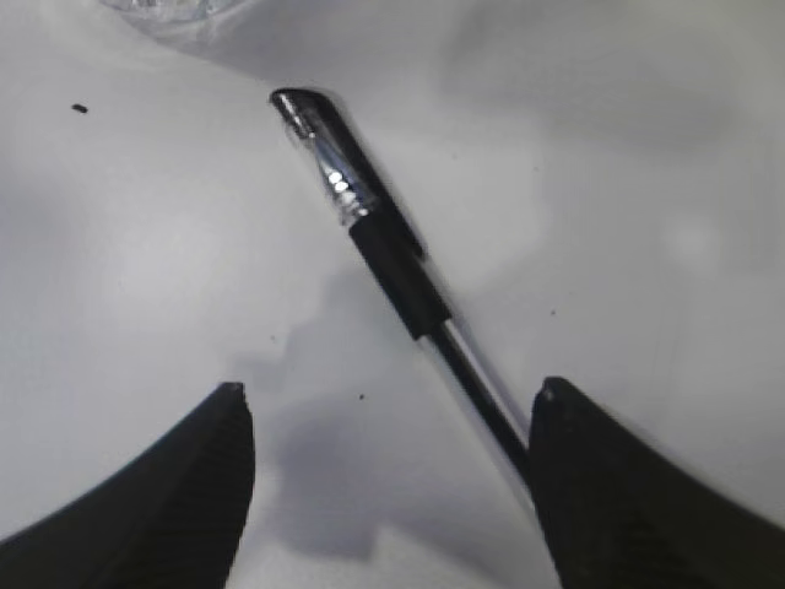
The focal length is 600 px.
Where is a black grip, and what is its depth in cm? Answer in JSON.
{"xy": [399, 273], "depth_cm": 13.8}
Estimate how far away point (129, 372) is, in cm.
14.5
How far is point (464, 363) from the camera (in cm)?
13.7
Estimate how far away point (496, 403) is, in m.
0.14
